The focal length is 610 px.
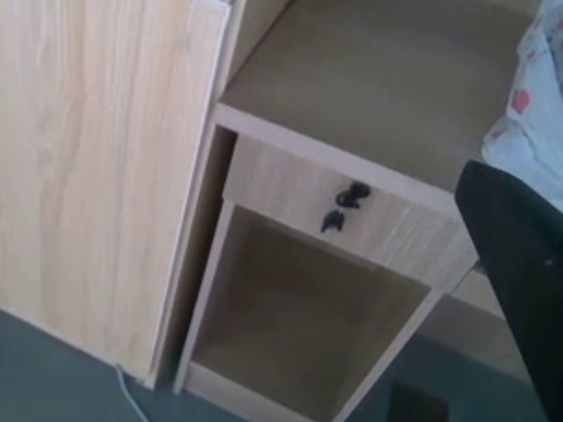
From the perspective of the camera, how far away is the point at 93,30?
22.40 inches

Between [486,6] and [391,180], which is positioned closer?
[391,180]

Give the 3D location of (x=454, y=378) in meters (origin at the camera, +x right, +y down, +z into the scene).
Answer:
(0.293, 0.294, 1.148)

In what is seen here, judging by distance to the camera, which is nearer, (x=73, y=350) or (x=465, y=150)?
(x=465, y=150)

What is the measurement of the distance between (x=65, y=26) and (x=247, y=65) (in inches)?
7.38

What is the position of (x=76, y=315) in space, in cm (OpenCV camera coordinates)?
(-30.5, 15.7, 87.8)

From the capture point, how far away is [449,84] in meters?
0.705

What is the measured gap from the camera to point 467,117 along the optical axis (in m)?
0.670

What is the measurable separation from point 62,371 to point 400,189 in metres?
0.649

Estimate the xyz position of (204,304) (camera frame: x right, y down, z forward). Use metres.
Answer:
(-0.105, 0.127, 0.823)

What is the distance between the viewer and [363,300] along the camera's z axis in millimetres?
1084

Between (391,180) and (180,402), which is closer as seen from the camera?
(391,180)

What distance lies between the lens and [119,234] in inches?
29.18

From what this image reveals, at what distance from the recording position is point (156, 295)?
798 mm

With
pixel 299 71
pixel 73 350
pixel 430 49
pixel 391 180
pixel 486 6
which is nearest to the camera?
pixel 391 180

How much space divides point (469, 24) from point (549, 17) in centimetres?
16.3

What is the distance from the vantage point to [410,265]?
667 millimetres

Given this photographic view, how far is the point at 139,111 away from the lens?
0.615 meters

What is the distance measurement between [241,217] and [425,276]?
22.2cm

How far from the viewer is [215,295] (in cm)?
86.7

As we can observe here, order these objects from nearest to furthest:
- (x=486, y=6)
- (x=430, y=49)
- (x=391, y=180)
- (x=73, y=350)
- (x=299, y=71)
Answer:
(x=391, y=180) < (x=299, y=71) < (x=430, y=49) < (x=486, y=6) < (x=73, y=350)

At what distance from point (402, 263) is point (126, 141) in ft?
1.035

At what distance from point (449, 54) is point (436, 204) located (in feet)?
0.776
